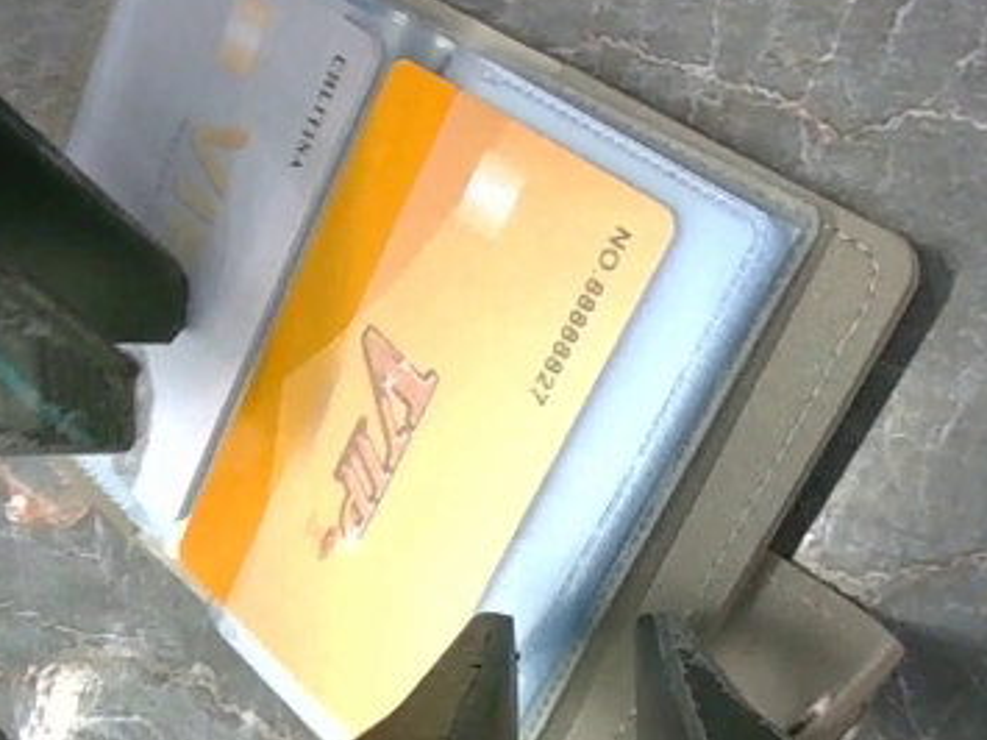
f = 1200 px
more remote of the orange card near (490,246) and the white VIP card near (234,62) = The white VIP card
